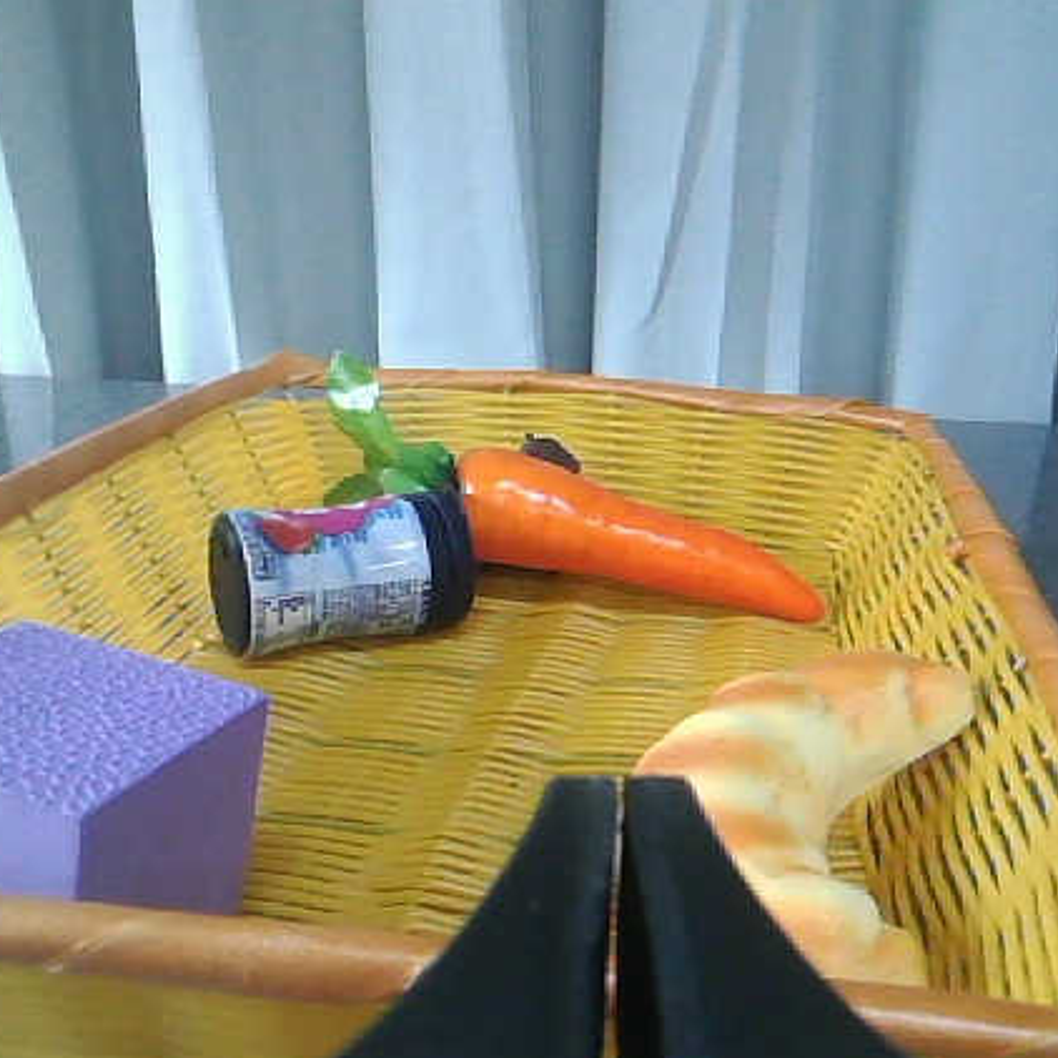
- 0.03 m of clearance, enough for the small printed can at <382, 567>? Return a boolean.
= False
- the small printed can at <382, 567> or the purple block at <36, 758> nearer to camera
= purple block
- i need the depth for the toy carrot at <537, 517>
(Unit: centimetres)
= 43.0
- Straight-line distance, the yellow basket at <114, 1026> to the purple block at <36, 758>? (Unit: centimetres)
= 5.9
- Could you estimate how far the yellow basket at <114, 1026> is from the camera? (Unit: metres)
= 0.187
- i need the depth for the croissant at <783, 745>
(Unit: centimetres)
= 26.8
